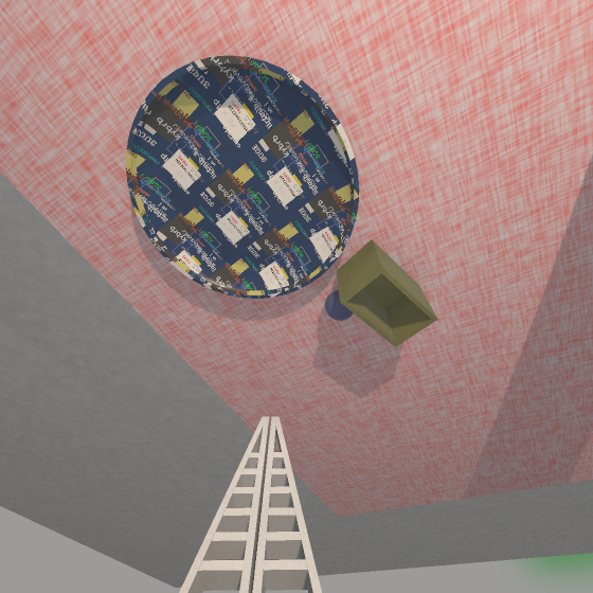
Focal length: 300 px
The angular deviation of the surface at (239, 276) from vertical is 63 deg.
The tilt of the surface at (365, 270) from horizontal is 90 deg.
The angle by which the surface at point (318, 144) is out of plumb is 67 deg.
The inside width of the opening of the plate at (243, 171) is 0.232 m.
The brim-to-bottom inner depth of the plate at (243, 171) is 0.021 m.
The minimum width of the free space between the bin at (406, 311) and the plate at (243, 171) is 0.019 m.
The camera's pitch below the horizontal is 57 deg.
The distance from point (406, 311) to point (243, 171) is 0.249 m.
